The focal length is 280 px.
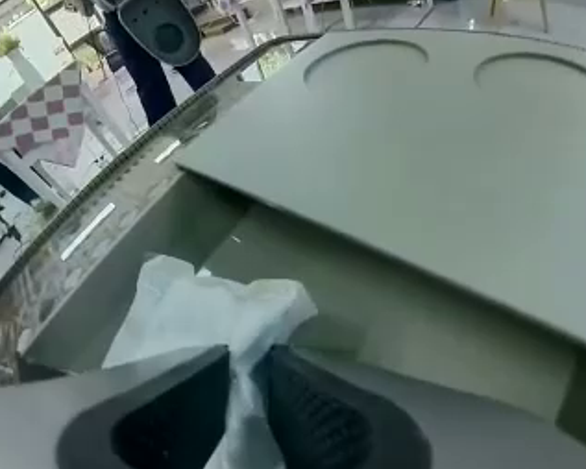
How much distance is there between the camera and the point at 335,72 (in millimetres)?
162

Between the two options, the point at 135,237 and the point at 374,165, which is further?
the point at 135,237

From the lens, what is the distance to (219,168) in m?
0.134

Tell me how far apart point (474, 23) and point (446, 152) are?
2.616 metres

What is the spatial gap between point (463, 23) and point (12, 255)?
4282mm

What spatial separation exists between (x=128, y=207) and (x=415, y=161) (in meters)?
0.257

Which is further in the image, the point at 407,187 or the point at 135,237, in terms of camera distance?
the point at 135,237

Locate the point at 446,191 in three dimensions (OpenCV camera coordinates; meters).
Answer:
(0.054, -0.014, 0.092)

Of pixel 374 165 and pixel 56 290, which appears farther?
pixel 56 290

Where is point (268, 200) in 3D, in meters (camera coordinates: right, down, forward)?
(-0.010, -0.014, 0.112)

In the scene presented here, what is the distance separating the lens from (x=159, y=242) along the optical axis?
157mm

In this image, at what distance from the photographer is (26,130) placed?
0.927 m

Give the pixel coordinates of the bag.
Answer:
[206, 311]

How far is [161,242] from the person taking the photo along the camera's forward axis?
0.158 m

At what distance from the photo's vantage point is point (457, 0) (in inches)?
78.18

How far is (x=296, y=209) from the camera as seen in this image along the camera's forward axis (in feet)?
0.346

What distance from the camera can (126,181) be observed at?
0.277m

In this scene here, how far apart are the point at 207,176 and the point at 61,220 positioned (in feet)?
0.865
